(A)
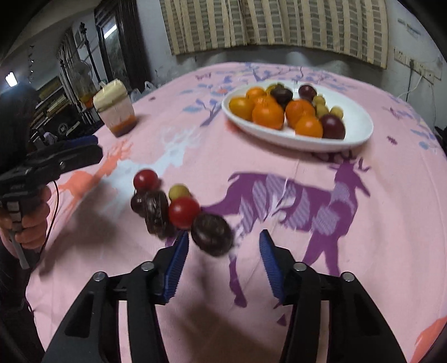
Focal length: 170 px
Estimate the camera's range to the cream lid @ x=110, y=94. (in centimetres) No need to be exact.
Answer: 25 centimetres
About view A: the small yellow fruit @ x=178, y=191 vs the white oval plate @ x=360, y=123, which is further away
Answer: The white oval plate
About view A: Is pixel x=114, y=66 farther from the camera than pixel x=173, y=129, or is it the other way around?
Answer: Pixel x=114, y=66
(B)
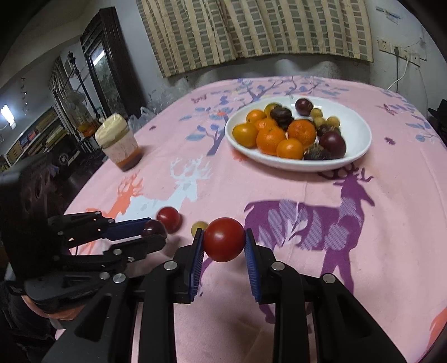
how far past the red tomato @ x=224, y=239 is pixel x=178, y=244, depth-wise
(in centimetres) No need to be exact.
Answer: 9 centimetres
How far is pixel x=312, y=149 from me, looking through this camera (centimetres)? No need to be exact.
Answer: 18 centimetres
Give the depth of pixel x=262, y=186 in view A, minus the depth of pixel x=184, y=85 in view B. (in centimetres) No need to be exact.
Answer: -98 centimetres
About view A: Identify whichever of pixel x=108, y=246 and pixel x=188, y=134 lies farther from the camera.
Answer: Pixel x=188, y=134
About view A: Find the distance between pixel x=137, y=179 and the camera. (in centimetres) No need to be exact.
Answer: 18 centimetres
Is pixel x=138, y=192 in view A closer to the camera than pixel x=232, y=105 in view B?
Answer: Yes
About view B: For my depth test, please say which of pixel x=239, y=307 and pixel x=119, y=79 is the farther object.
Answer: Pixel x=119, y=79
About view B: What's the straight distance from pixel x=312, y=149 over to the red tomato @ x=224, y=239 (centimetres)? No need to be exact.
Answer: 15 centimetres
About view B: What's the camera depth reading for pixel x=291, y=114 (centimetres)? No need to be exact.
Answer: 25 centimetres
